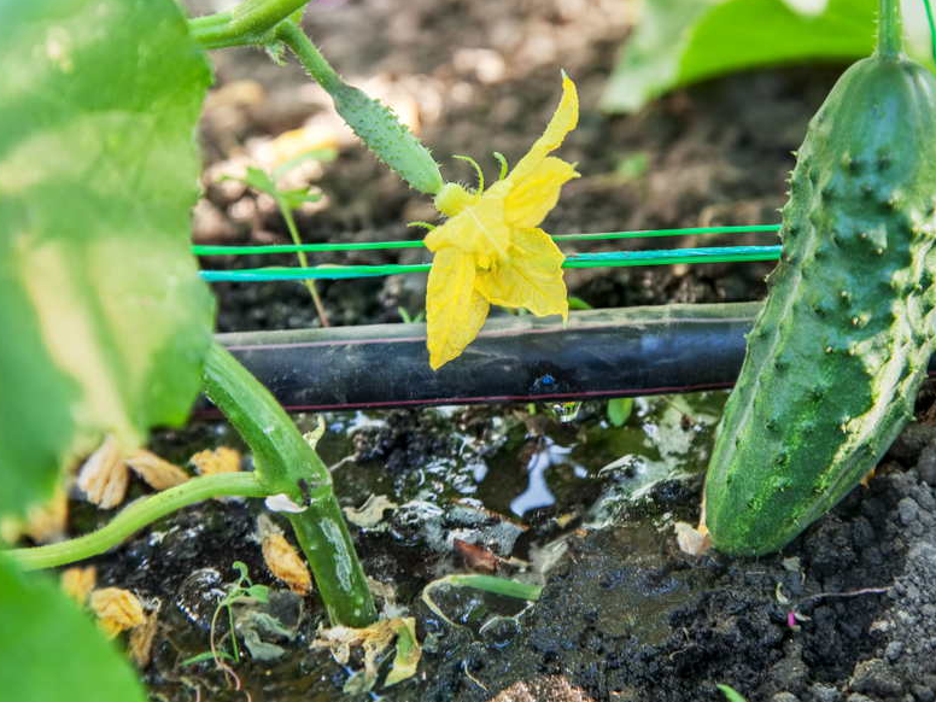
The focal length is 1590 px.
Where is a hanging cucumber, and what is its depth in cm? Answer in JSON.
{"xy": [844, 294], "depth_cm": 28.4}
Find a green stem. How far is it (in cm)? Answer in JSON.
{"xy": [290, 480], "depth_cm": 29.4}
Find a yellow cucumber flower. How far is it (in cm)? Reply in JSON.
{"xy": [498, 245], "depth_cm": 27.0}
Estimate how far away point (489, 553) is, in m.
0.339
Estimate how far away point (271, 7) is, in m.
0.274
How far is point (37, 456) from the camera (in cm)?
21.9
